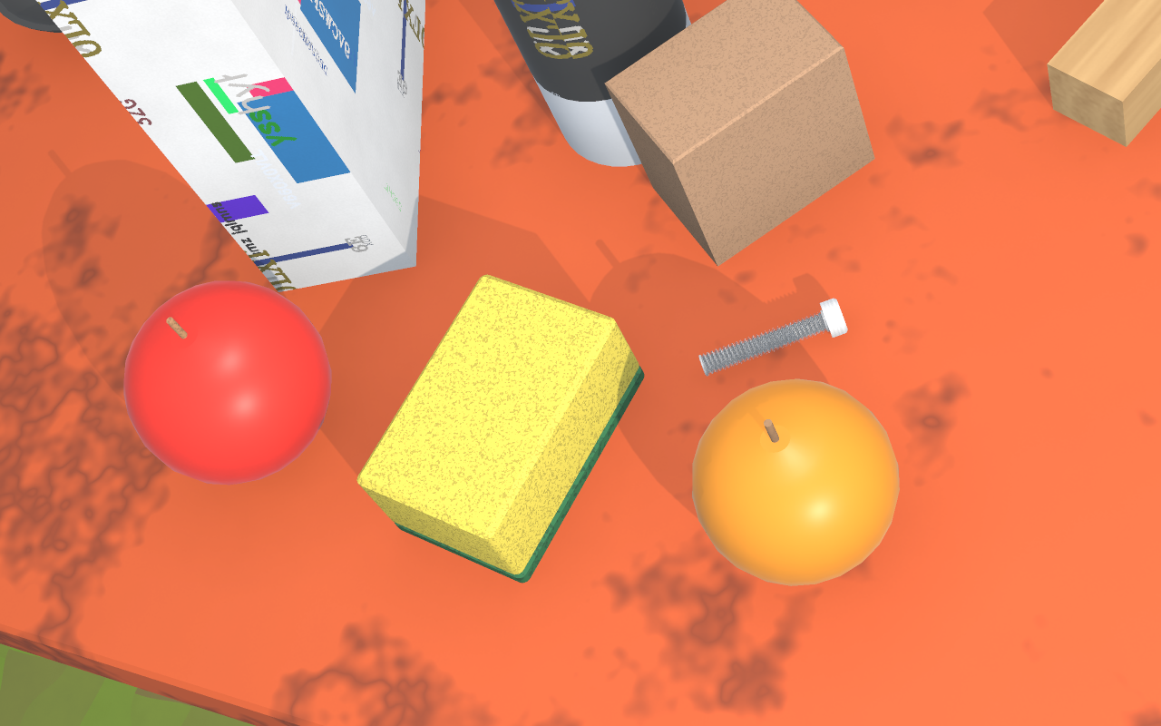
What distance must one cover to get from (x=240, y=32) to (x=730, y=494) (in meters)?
0.209

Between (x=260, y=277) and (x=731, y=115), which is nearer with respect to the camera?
(x=731, y=115)

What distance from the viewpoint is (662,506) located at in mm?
606

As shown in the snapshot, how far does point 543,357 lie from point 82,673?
106.0cm

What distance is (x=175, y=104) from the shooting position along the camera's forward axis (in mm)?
602

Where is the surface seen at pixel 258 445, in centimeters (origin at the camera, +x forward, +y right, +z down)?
(61.9, -10.8, 2.8)

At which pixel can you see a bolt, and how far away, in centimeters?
[777,338], 61.5 centimeters

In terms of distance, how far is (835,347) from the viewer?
0.616m

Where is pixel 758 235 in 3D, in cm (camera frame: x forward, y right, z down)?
(64.5, 6.3, -4.5)

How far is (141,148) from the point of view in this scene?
761mm

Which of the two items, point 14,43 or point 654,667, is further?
point 14,43

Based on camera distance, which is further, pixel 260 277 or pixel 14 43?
pixel 14 43

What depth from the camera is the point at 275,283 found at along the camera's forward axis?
27.35 inches

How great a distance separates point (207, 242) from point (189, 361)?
12.3 cm

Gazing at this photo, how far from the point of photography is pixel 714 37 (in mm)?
614

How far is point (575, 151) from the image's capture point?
69.1 centimetres

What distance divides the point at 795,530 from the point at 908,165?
0.553 feet

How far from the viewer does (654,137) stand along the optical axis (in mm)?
601
